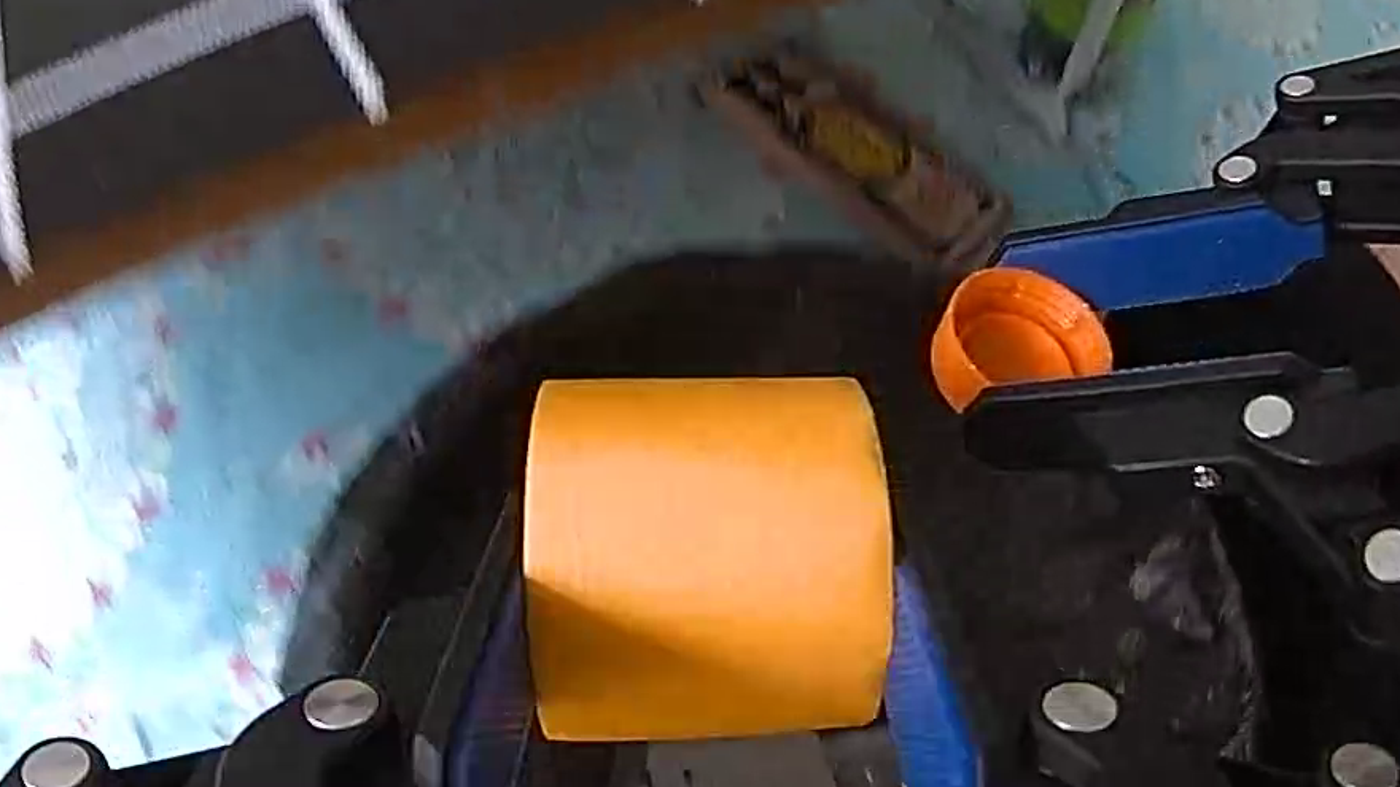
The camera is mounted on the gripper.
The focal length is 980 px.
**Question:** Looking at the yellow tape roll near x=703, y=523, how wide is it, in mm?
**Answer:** 39 mm

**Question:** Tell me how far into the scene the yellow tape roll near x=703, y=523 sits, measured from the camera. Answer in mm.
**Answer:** 102 mm

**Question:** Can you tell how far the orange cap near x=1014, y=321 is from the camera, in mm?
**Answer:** 159 mm

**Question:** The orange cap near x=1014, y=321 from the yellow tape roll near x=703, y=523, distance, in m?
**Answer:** 0.079 m

